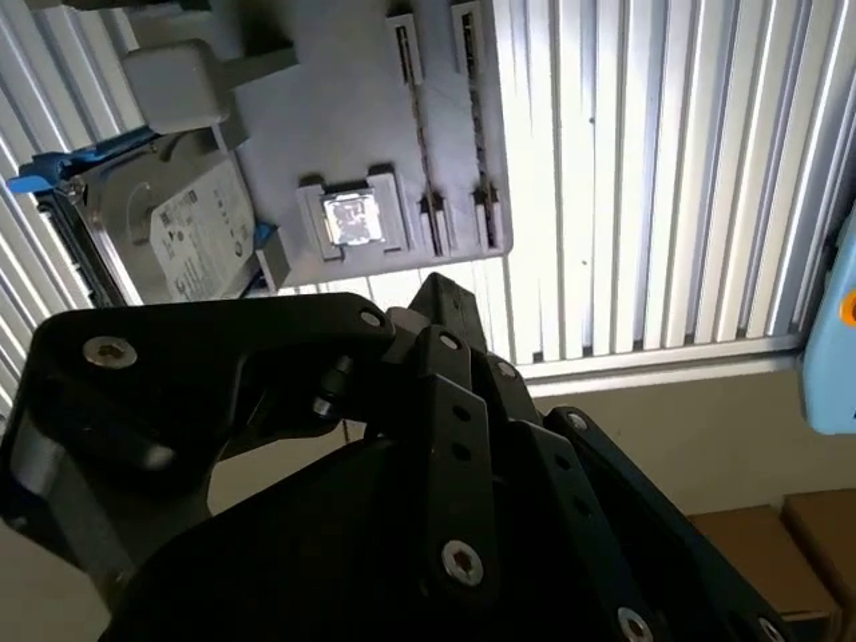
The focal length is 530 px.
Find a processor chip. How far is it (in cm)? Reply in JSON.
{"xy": [352, 213], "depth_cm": 34.5}
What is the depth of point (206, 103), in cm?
19.5
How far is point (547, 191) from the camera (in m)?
0.355
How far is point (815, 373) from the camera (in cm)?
38.6
